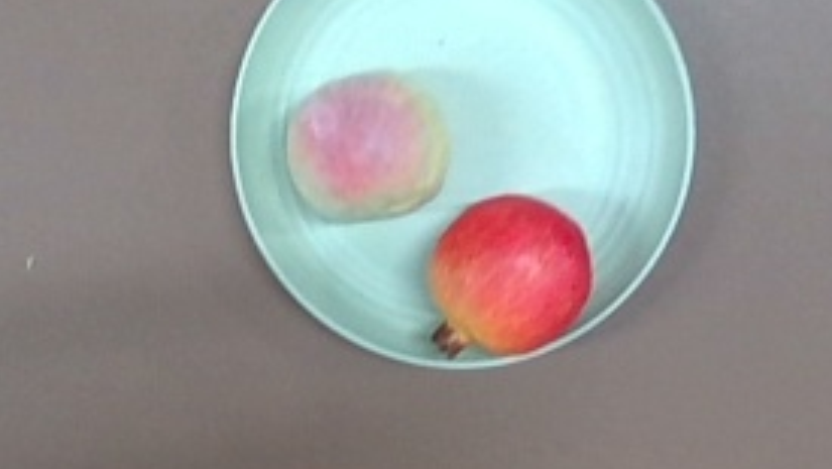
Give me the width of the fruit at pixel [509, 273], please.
around 7.6 centimeters
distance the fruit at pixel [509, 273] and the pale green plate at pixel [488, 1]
around 14.1 centimeters
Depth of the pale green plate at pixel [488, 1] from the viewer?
around 57.3 centimeters
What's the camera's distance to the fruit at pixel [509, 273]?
around 53.4 centimeters
